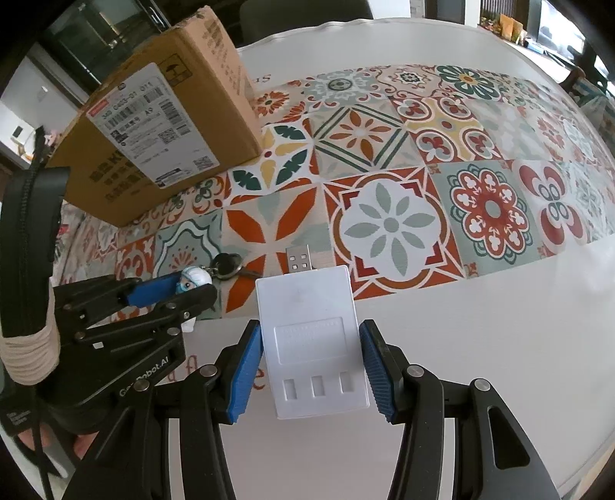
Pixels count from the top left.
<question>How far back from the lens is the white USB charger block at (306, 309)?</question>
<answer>11.3 centimeters or so.</answer>
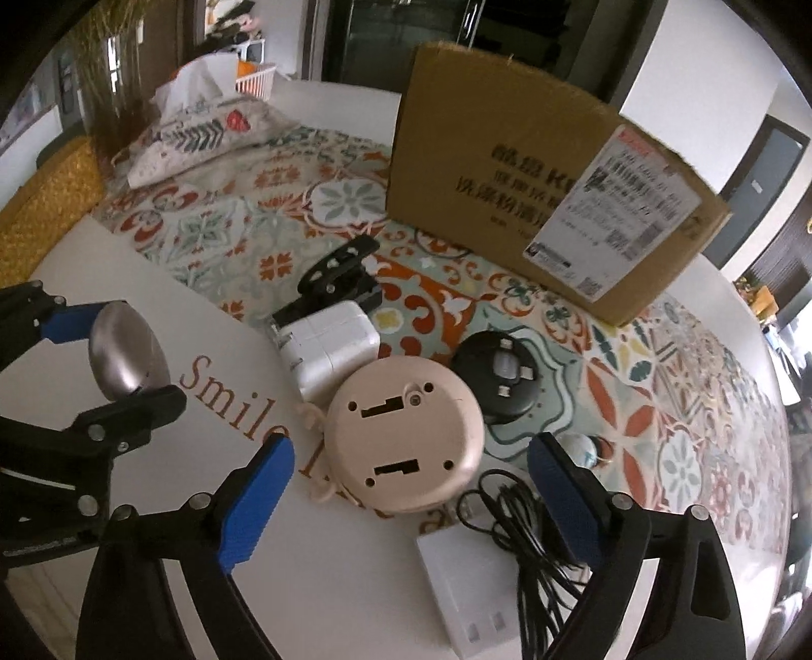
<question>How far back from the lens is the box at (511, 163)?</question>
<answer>16.4 centimeters or so.</answer>
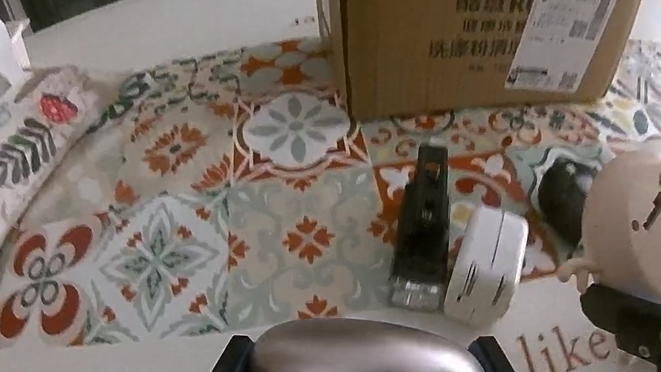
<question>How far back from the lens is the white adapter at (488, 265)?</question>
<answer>17.0 centimeters or so.</answer>
